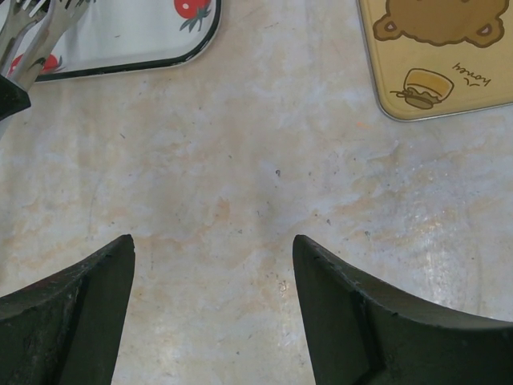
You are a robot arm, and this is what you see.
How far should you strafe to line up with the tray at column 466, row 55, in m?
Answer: Around 0.175 meters right.
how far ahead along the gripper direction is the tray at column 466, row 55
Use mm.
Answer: Still 148 millimeters.
